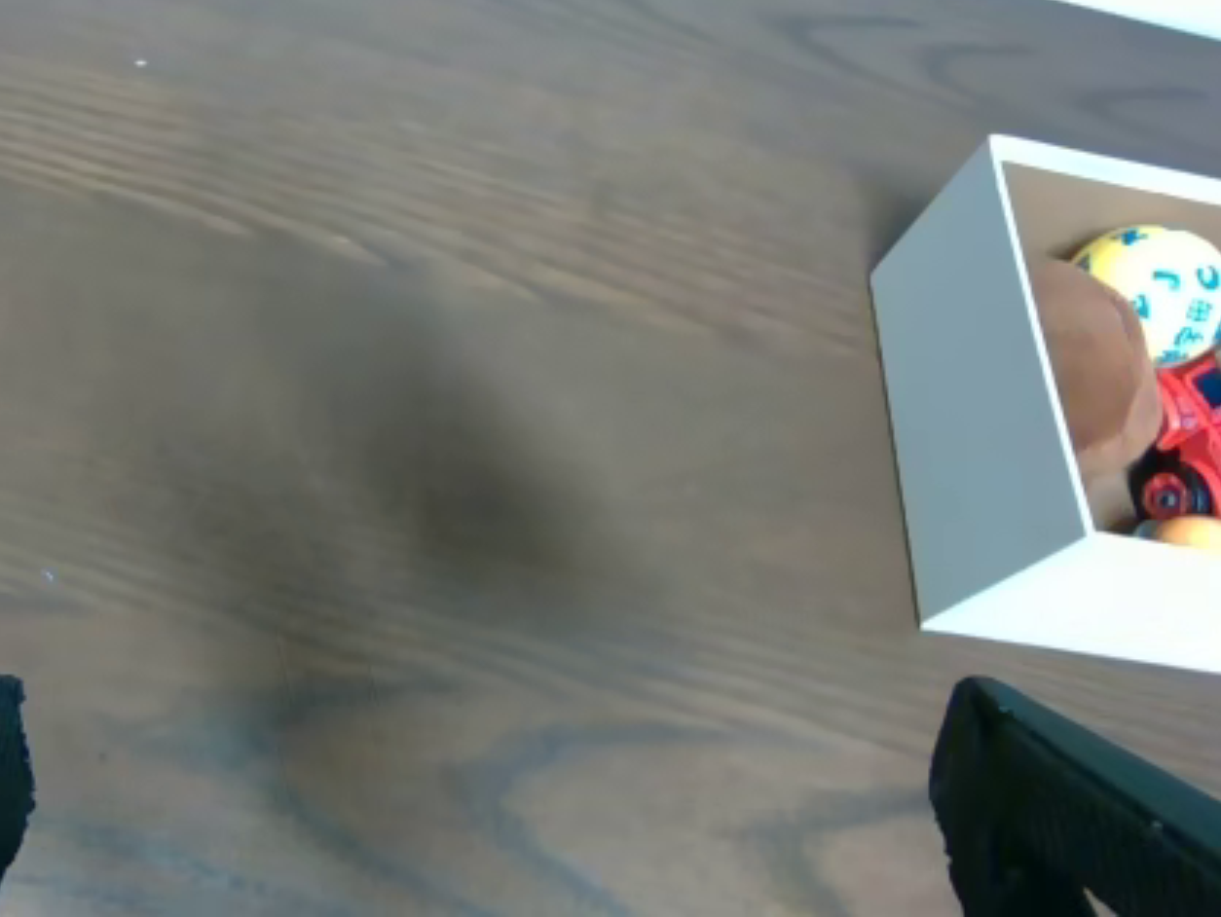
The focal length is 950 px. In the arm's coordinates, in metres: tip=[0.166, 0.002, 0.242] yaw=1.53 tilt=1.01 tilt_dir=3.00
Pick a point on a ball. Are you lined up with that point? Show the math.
Ball: at (1158, 264)
Where the gripper would land if lowered vertically: (338, 890)
Error right in the picture ≈ 0.320 m
Error up in the picture ≈ 0.235 m
Picture right, in the arm's axes = (cos(yaw), sin(yaw)) = (cos(1.53), sin(1.53)) = (0.041, 0.999)
Picture up, in the arm's axes = (-sin(yaw), cos(yaw)) = (-0.999, 0.041)
Move = error right × picture right + error up × picture up = 0.320 × (0.041, 0.999) + 0.235 × (-0.999, 0.041) = (-0.222, 0.329) m
Goal = tip + move = (0.166, 0.002) + (-0.222, 0.329) = (-0.056, 0.331) m
Length of the move = √((-0.222)² + 0.329²) = 0.397 m
Lined up (within 0.02 m)? 0.397 ≥ 0.02, so no
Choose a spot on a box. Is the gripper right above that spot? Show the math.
Box: at (1035, 579)
Where the gripper would land if lowered vertically: (338, 890)
Error right in the picture ≈ 0.239 m
Error up in the picture ≈ 0.101 m
Picture right, in the arm's axes = (cos(yaw), sin(yaw)) = (cos(1.53), sin(1.53)) = (0.041, 0.999)
Picture up, in the arm's axes = (-sin(yaw), cos(yaw)) = (-0.999, 0.041)
Move = error right × picture right + error up × picture up = 0.239 × (0.041, 0.999) + 0.101 × (-0.999, 0.041) = (-0.091, 0.243) m
Goal = tip + move = (0.166, 0.002) + (-0.091, 0.243) = (0.075, 0.245) m
Length of the move = √((-0.091)² + 0.243²) = 0.259 m
Lined up (within 0.02 m)? 0.259 ≥ 0.02, so no
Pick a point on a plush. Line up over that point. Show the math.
Plush: at (1093, 348)
Where the gripper would land if lowered vertically: (338, 890)
Error right in the picture ≈ 0.277 m
Error up in the picture ≈ 0.190 m
Picture right, in the arm's axes = (cos(yaw), sin(yaw)) = (cos(1.53), sin(1.53)) = (0.041, 0.999)
Picture up, in the arm's axes = (-sin(yaw), cos(yaw)) = (-0.999, 0.041)
Move = error right × picture right + error up × picture up = 0.277 × (0.041, 0.999) + 0.190 × (-0.999, 0.041) = (-0.178, 0.285) m
Goal = tip + move = (0.166, 0.002) + (-0.178, 0.285) = (-0.012, 0.287) m
Length of the move = √((-0.178)² + 0.285²) = 0.336 m
Lined up before moving (within 0.02 m)? 0.336 ≥ 0.02, so no
